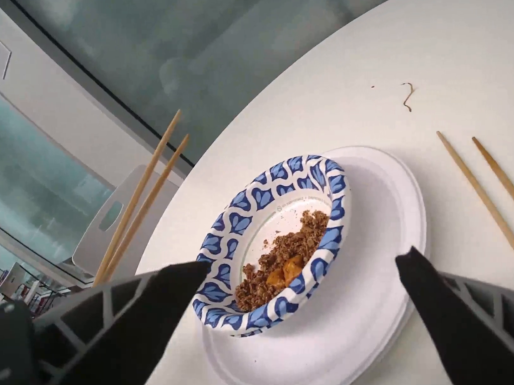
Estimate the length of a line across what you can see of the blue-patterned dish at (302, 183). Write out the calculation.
Actual span ≈ 16.9 cm
Edges: (213, 329), (331, 160)
Span in pixels = √((331 − 213)² + (329 − 160)²) = 206 px
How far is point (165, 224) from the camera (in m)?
0.654
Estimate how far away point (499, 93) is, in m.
0.277
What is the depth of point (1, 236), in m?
3.009
